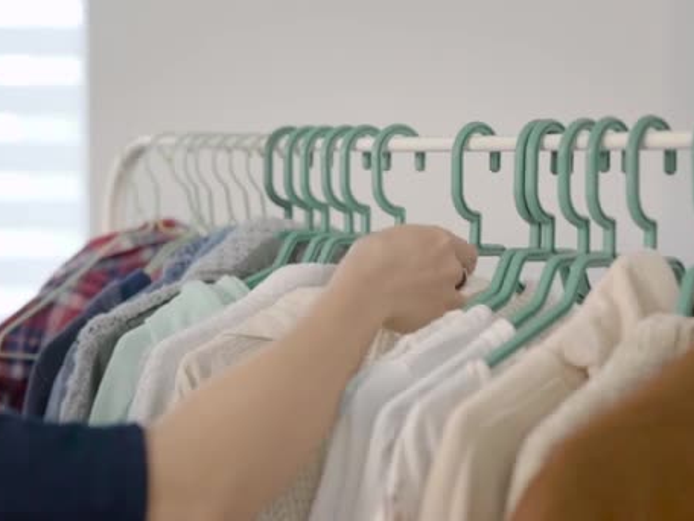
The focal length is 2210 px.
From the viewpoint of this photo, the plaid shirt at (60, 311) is 2.61m away.
